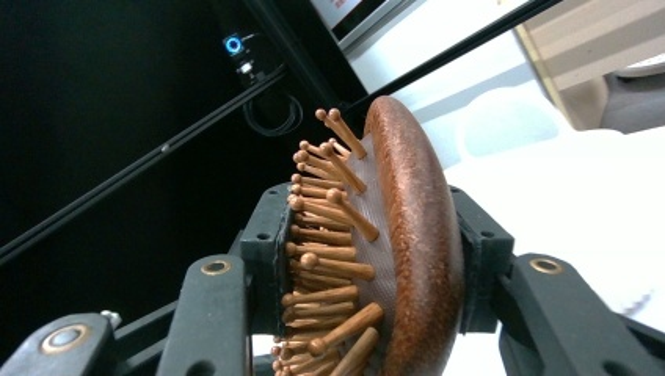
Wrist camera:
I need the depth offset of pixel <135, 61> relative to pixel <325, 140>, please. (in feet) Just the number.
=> -1.3
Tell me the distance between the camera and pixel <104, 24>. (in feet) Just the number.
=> 4.0
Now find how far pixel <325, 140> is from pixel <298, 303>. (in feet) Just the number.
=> 5.2
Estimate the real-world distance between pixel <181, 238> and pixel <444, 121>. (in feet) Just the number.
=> 4.1
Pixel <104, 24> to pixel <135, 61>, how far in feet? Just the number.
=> 0.5
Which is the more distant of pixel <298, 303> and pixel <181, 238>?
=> pixel <181, 238>
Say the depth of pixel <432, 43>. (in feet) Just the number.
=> 4.6
